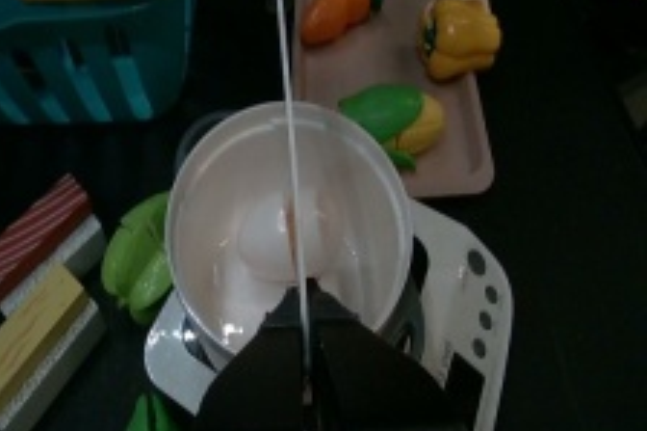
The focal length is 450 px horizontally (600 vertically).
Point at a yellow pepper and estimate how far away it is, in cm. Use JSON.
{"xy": [457, 33], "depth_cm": 34.3}
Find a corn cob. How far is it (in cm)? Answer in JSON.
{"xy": [405, 128], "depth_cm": 31.6}
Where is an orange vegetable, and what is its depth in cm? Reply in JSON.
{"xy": [336, 4], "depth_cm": 37.3}
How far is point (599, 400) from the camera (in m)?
0.27
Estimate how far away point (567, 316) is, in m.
0.29
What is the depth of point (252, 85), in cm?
37.9
